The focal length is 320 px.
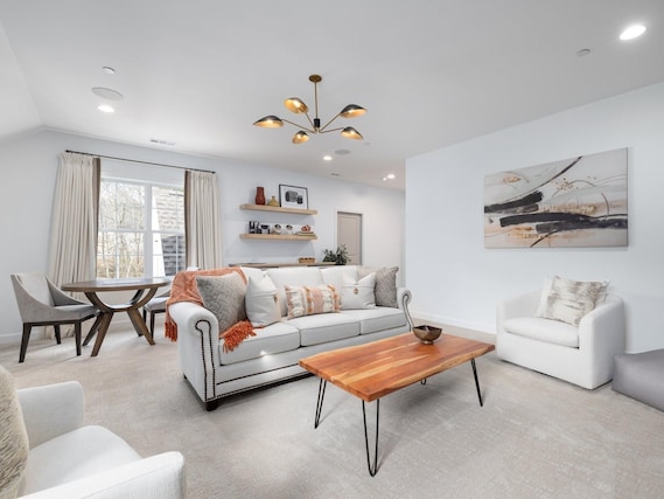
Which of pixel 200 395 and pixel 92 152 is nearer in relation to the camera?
pixel 200 395

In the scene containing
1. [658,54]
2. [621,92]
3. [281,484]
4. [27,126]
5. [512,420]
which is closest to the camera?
[281,484]

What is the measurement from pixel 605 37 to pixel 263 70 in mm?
2657

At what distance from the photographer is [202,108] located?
357 cm

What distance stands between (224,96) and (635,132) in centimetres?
406

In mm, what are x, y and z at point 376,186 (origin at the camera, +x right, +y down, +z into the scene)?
(1069, -1500, 7595)

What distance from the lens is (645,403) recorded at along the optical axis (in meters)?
2.20

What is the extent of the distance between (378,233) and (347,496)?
21.3 ft

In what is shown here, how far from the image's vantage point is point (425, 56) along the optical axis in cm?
257

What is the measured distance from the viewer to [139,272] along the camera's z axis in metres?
4.99

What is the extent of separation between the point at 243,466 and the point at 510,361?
256 cm

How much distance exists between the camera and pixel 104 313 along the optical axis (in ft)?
12.1

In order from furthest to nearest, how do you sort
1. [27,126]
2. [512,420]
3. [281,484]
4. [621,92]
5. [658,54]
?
[27,126] → [621,92] → [658,54] → [512,420] → [281,484]

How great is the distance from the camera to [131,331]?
4.44m

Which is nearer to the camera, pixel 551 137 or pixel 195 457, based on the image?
pixel 195 457

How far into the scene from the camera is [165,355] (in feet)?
11.4

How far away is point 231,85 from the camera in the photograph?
3.08 meters

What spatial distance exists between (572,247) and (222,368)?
12.1 ft

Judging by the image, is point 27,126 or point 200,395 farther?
point 27,126

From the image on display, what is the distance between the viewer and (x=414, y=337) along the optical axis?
8.44ft

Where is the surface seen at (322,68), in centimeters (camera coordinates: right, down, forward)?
(-7, -155, 276)

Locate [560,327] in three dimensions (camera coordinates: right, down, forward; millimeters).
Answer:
(1992, 678, 2715)

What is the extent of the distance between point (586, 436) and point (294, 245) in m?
5.22
